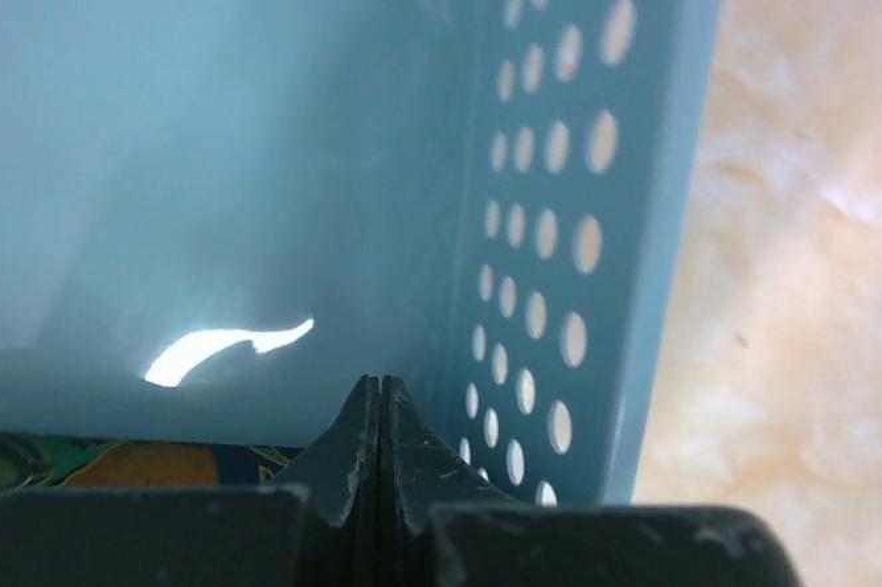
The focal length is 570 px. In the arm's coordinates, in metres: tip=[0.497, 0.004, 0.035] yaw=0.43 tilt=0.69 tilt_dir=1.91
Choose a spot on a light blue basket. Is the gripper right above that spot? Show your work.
Light blue basket: pixel (179, 210)
Going straight down, the gripper lands at: (377, 375)
Offset right in the image ≈ -0.053 m
Offset up in the image ≈ 0.046 m
Image right, in the arm's axes = (cos(yaw), sin(yaw)) = (cos(0.43), sin(0.43)) = (0.909, 0.417)
Image up, in the arm's axes = (-sin(yaw), cos(yaw)) = (-0.417, 0.909)
Move = offset right · image right + offset up · image up = -0.053 · (0.909, 0.417) + 0.046 · (-0.417, 0.909) = (-0.067, 0.020) m
Goal = tip + move = (0.497, 0.004) + (-0.067, 0.020) = (0.430, 0.024) m
Distance to move = √((-0.067)² + 0.020²) = 0.070 m
Lined up (within 0.02 m)? 0.070 ≥ 0.02, so no
